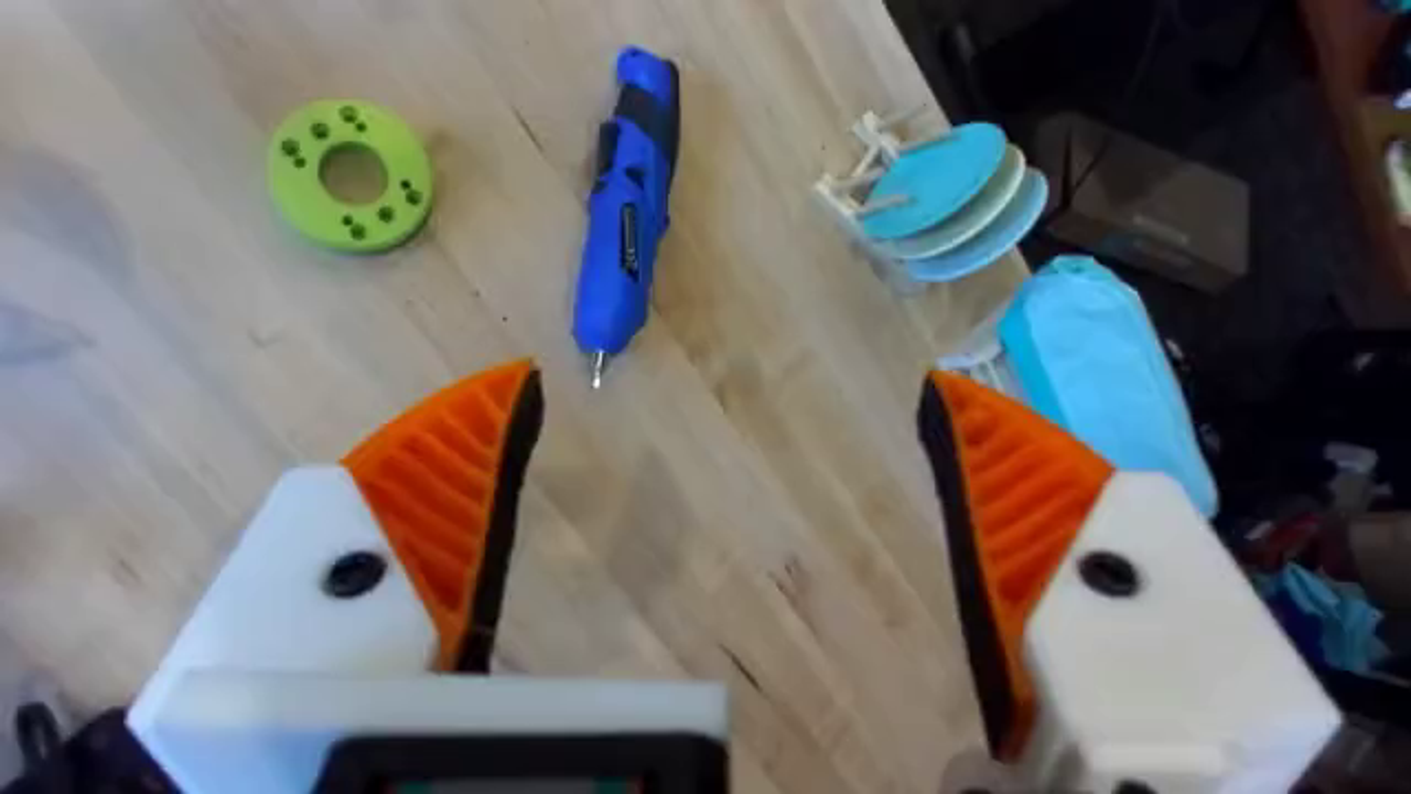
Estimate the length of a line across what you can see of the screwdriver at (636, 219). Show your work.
True size ≈ 5.1 cm
Opposite edges: (588, 213), (666, 224)
Apparent size = √((666 - 588)² + (224 - 213)²) = 79 px
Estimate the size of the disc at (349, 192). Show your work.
True size ≈ 8.8 cm
Opposite edges: (349, 100), (349, 250)
Apparent size = 250 - 100 = 150 px
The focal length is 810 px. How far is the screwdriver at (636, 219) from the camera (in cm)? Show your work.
Distance from the camera = focal length · true size / apparent size = 810 · 5.1 / 79 = 52.3 cm
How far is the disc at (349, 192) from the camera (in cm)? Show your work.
Distance from the camera = focal length · true size / apparent size = 810 · 8.8 / 150 = 47.5 cm
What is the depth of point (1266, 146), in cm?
227.7
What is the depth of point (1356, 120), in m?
1.140
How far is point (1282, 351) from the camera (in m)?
2.276
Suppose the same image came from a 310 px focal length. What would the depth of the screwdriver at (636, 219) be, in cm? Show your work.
Distance from the camera = focal length · true size / apparent size = 310 · 5.1 / 79 = 20.0 cm
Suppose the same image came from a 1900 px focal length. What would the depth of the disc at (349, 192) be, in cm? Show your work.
Distance from the camera = focal length · true size / apparent size = 1900 · 8.8 / 150 = 111.5 cm
